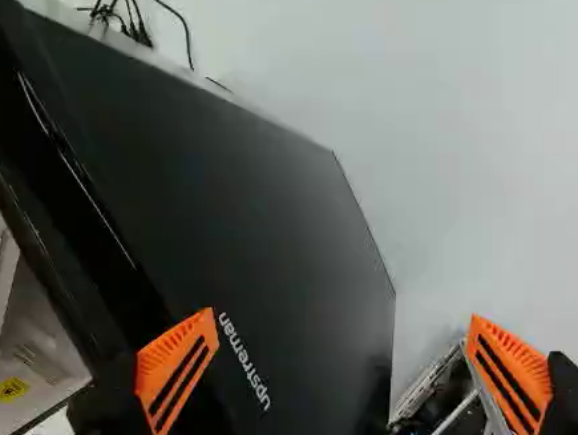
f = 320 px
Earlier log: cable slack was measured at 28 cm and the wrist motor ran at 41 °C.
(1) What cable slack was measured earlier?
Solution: The cable slack was measured at 28 cm.
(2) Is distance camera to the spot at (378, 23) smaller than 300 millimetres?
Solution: No.
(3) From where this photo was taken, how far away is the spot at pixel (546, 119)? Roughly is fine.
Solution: I'd estimate 720 millimetres.
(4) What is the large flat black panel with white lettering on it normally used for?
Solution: Displaying images from a computer
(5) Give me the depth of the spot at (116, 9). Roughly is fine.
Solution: 1119 millimetres from the camera.
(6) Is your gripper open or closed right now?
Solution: It's open
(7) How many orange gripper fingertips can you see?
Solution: There are two orange gripper fingertips.
